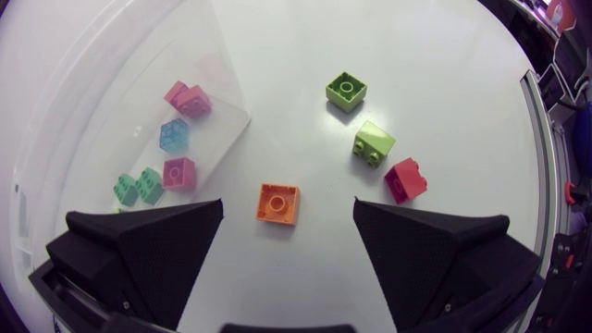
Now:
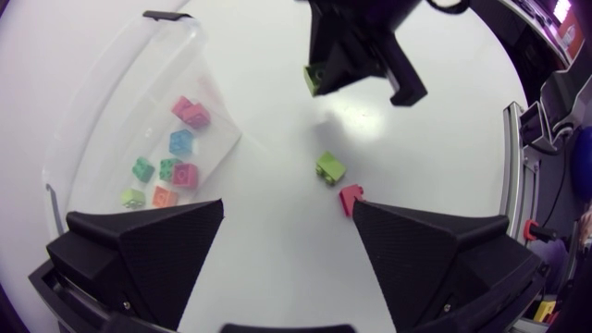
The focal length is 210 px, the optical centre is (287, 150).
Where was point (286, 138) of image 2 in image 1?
[308, 117]
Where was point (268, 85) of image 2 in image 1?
[278, 63]
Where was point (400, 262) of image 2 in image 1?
on the gripper
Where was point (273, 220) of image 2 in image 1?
[303, 222]
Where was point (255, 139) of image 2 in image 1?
[269, 121]
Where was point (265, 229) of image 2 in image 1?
[294, 236]
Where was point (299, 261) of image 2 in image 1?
[343, 273]
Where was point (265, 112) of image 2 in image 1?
[278, 91]
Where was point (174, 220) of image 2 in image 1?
on the gripper
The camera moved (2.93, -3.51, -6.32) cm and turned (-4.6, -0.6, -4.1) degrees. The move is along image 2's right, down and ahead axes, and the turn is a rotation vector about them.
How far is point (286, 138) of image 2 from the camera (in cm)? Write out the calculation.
Match in image 1: (308, 117)
Lens distortion: small
With the camera's turn undone = (308, 117) rotated by (4.6, 0.6, 4.1) degrees = (314, 101)
Disparity in y = 101 - 138 = -37 px
Pixels from centre = 101 - 150 = -49 px
Depth = (focal length * move down - pixels from centre * move ahead) / disparity = (210 * (-3.51) - (-49) * (-6.32)) / (-37) = (-737.1 - 309.68) / (-37) = -1046.78 / (-37) = 28.3 cm
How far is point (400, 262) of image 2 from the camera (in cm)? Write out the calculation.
Match in image 1: it moves with the camera, so can't triangulate
Depth by eye ~ 6.0 cm
